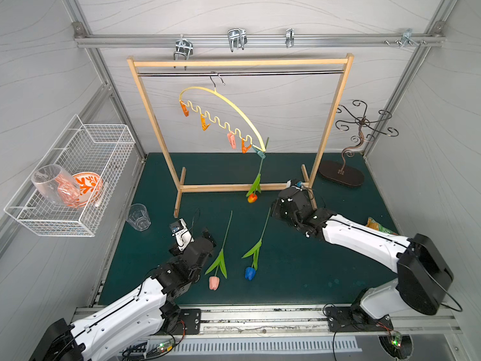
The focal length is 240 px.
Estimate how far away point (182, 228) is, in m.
0.710
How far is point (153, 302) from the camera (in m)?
0.534
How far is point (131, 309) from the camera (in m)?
0.504
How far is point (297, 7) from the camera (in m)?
0.772
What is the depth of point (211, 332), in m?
0.742
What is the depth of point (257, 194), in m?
0.962
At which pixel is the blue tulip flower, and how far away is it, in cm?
(250, 271), 82.5 cm
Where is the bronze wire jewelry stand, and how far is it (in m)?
(350, 175), 1.127 m
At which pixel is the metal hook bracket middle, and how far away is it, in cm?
(237, 37), 78.5 cm
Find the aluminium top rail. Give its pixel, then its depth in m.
(82, 39), 0.790 m
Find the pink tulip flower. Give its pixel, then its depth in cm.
(214, 281), 80.9 cm
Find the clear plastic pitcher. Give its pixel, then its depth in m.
(49, 181), 0.492 m
